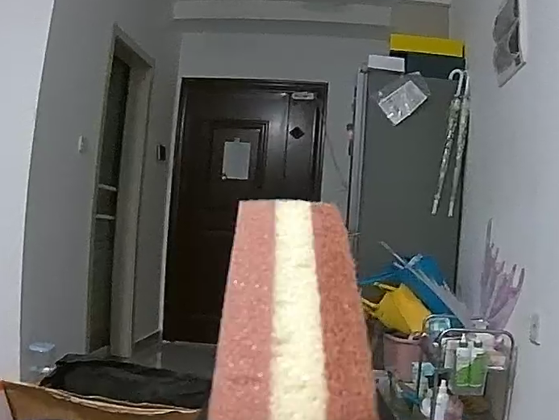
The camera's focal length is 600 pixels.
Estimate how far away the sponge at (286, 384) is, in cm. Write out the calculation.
Real span ≈ 2.9 cm
Edge pixels: (212, 384), (374, 384)
Span in the image = 374 - 212 = 162 px
Depth = focal length · real span / span in the image = 600 · 2.9 / 162 = 10.7 cm
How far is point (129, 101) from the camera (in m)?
4.034
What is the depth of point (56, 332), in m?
3.005
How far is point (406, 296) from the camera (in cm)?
252.1
